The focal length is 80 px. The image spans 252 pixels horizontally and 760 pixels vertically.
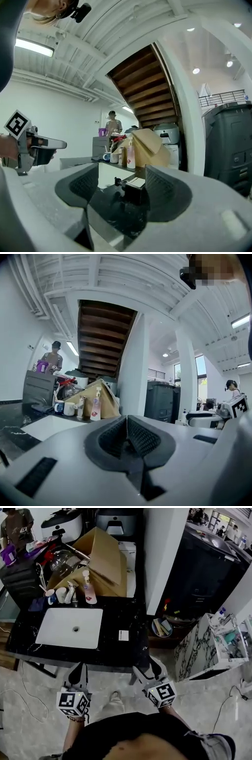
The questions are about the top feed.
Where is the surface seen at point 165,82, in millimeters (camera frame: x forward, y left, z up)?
(1602, -930, 1021)

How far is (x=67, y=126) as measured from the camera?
2.03 metres

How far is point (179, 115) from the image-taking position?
6.820 ft

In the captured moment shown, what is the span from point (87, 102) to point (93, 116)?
56.8 centimetres

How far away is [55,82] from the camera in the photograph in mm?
1488

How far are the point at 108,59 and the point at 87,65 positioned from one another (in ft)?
2.21

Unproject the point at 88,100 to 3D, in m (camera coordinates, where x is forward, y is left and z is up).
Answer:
(2.585, 1.344, 0.929)

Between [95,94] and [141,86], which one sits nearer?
[141,86]

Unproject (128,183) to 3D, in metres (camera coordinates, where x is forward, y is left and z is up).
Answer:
(0.233, -0.011, -0.200)

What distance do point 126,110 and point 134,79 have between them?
7.834 ft

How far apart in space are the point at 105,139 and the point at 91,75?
160.0 centimetres

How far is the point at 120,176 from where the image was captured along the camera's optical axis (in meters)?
0.45

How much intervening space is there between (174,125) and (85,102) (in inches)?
111.53

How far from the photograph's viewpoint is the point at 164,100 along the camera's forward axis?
1889 millimetres

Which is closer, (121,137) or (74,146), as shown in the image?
(121,137)

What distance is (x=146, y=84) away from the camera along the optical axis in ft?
5.64

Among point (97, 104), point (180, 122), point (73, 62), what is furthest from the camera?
point (97, 104)

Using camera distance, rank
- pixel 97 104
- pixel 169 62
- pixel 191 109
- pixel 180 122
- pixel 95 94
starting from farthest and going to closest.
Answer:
1. pixel 97 104
2. pixel 95 94
3. pixel 180 122
4. pixel 169 62
5. pixel 191 109

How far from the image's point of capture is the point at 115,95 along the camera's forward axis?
273.7cm

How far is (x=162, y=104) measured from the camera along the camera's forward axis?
2.02m

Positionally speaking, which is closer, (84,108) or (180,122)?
(180,122)

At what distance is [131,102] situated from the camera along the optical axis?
2.25 metres

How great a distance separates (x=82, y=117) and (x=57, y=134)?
975mm
